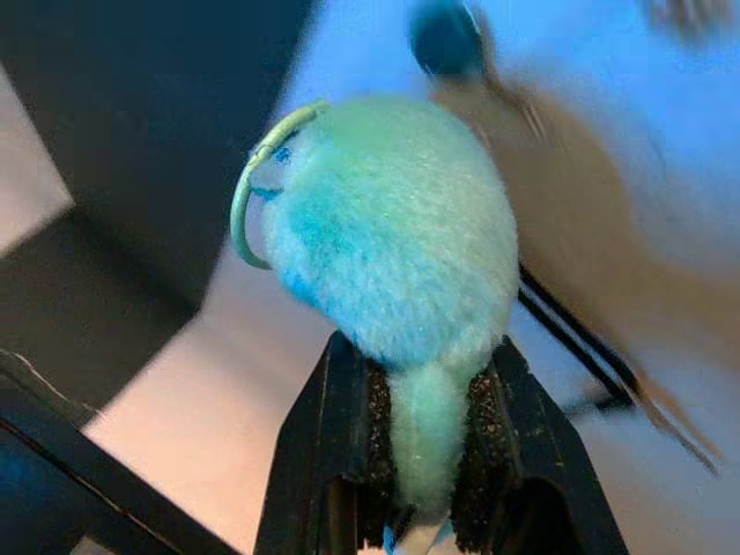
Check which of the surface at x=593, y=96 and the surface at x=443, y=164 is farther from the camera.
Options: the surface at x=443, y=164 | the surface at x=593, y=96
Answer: the surface at x=593, y=96
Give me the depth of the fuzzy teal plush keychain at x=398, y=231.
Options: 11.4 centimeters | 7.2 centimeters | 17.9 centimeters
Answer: 7.2 centimeters
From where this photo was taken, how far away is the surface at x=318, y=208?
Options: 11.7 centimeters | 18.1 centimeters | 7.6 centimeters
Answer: 7.6 centimeters
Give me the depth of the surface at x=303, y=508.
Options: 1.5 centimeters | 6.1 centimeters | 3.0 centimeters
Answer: 6.1 centimeters
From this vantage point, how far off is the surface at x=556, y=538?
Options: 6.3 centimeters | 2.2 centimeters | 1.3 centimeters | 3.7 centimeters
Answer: 6.3 centimeters
